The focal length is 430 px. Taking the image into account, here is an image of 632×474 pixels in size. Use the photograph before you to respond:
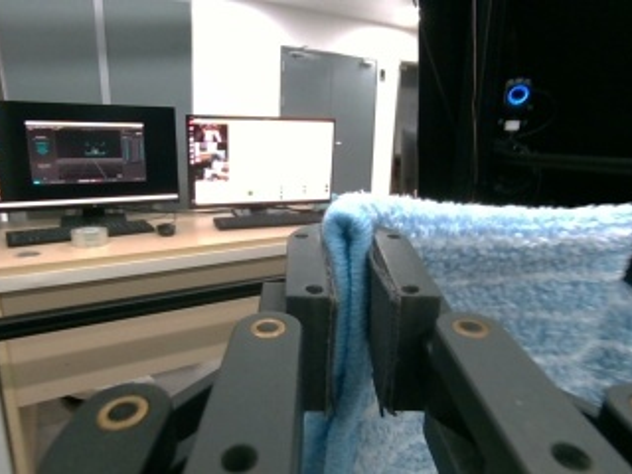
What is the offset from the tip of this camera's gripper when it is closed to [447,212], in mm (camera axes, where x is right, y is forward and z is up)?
(34, 17, 15)

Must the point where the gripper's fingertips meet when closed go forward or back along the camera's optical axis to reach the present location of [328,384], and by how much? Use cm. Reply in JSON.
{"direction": "back", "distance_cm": 3.5}

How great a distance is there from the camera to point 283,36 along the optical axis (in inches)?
166.51

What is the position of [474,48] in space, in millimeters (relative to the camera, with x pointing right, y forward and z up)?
(469, 1280, 558)

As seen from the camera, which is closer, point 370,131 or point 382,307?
point 382,307

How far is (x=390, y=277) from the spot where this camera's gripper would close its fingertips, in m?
0.03

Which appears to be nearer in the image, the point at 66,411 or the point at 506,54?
the point at 506,54

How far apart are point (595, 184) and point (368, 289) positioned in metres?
1.34

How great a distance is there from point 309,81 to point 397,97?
1.15 meters

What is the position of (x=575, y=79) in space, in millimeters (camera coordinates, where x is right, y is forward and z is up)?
(725, 1217, 440)

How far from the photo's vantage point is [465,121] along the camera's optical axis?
4.404ft

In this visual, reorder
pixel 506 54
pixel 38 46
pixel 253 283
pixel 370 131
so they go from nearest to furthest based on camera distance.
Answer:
pixel 253 283 → pixel 506 54 → pixel 38 46 → pixel 370 131

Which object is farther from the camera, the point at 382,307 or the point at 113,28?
the point at 113,28

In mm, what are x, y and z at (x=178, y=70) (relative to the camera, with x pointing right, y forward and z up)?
(-573, 1759, 695)

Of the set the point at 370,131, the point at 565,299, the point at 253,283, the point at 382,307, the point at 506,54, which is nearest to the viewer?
the point at 382,307

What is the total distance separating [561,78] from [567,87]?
0.114 feet

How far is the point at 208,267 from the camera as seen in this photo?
1336 millimetres

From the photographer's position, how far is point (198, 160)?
1.61m

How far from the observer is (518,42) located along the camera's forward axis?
134.7 centimetres

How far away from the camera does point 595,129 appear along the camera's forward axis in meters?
1.20

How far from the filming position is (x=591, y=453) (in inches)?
1.77

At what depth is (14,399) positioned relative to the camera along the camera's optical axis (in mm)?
1151

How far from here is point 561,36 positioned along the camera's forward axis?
1.23 meters

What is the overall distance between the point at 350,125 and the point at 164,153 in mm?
3498

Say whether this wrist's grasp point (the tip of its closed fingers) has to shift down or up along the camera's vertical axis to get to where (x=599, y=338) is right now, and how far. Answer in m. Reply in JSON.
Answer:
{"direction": "down", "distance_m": 0.029}

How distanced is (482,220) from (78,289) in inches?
49.43

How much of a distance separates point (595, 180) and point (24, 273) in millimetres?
1543
